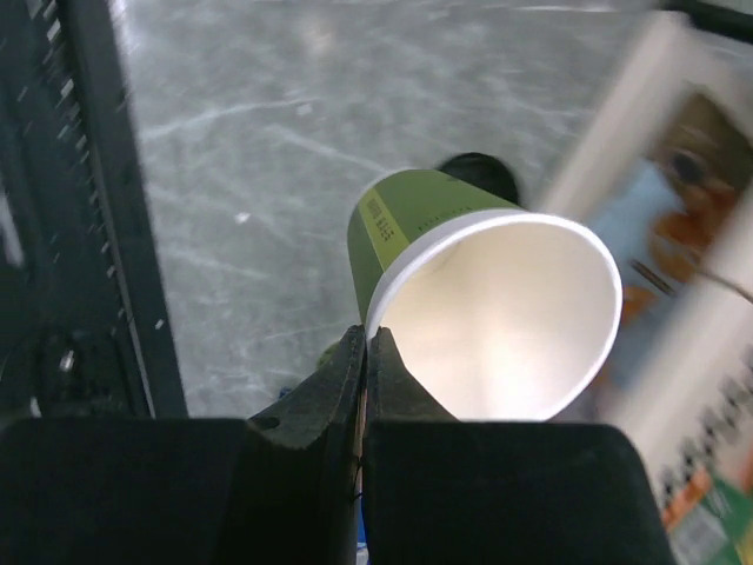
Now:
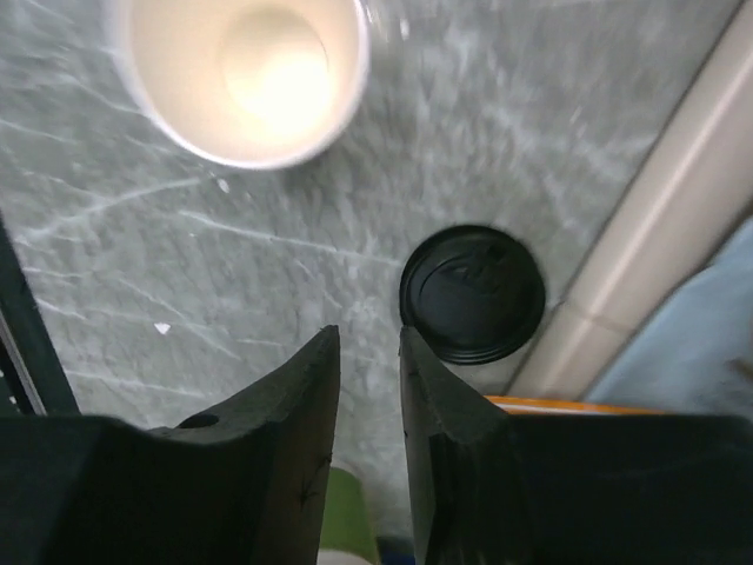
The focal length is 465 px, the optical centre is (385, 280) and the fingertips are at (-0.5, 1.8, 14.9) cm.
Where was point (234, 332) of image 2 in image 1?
[295, 226]
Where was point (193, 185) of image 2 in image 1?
[282, 107]
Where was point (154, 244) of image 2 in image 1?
[246, 150]
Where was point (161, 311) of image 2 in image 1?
[242, 204]
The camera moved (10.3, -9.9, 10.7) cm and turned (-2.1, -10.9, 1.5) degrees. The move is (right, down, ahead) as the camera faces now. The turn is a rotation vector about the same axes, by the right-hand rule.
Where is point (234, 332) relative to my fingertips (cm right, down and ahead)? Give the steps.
Match in image 1: (295, 226)
Lens distortion: small
Without the rotation = (295, 226) rotated by (2.1, 10.9, -1.5) degrees = (383, 211)
Disparity in x = 383 − 234 = 149 px
Pixels from centre = 383 − 385 = -2 px
Depth = (focal length × move right − pixels from centre × move ahead) ÷ disparity = (465 × 10.3 − (-2) × 10.7) ÷ 149 = (4789.5 − (-21.4)) ÷ 149 = 4810.9 ÷ 149 = 32.3 cm
Right of the camera = (x − centre x) × depth ÷ focal length = (234 − 385) × 32.3 ÷ 465 = -10.5 cm
Down from the camera = (y − centre y) × depth ÷ focal length = (332 − 280) × 32.3 ÷ 465 = 3.6 cm
From the fingertips = (right, down, depth) − fingertips = (-10.5, 3.6, 32.3) − (-0.5, 1.8, 14.9) = (-10.0, 1.8, 17.4) cm
Would the fingertips close on that exact spot? no
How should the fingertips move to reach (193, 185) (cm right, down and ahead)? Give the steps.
Match in image 1: (282, 107)
Lens distortion: small
Without the rotation = (282, 107) rotated by (2.1, 10.9, -1.5) degrees = (367, 93)
Disparity in x = 367 − 193 = 174 px
Pixels from centre = 367 − 385 = -18 px
Depth = (focal length × move right − pixels from centre × move ahead) ÷ disparity = (465 × 10.3 − (-18) × 10.7) ÷ 174 = (4789.5 − (-192.6)) ÷ 174 = 4982.1 ÷ 174 = 28.6 cm
Right of the camera = (x − centre x) × depth ÷ focal length = (193 − 385) × 28.6 ÷ 465 = -11.8 cm
Down from the camera = (y − centre y) × depth ÷ focal length = (185 − 280) × 28.6 ÷ 465 = -5.8 cm
From the fingertips = (right, down, depth) − fingertips = (-11.8, -5.8, 28.6) − (-0.5, 1.8, 14.9) = (-11.3, -7.6, 13.7) cm
Would the fingertips close on that exact spot? no
